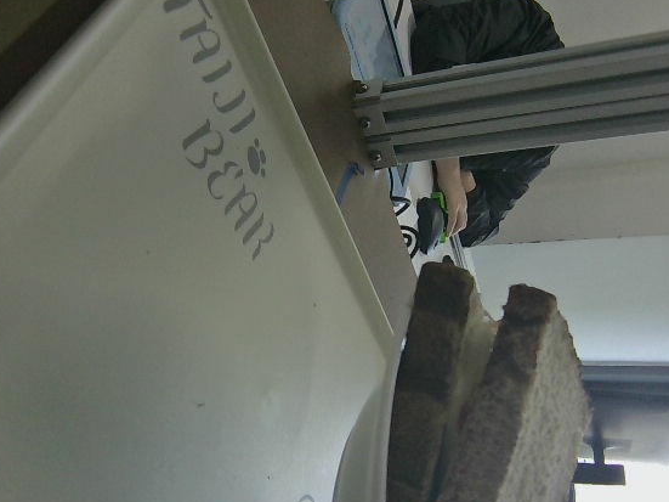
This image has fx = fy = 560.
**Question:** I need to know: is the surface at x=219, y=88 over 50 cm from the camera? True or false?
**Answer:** false

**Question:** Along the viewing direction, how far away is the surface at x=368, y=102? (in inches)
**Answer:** 17.4 in

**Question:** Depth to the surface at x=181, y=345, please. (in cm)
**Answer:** 23.8 cm

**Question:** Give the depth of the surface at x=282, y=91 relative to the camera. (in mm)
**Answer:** 316 mm

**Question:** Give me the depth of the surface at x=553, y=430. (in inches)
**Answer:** 6.8 in

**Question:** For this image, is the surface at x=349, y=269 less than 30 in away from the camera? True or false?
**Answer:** true

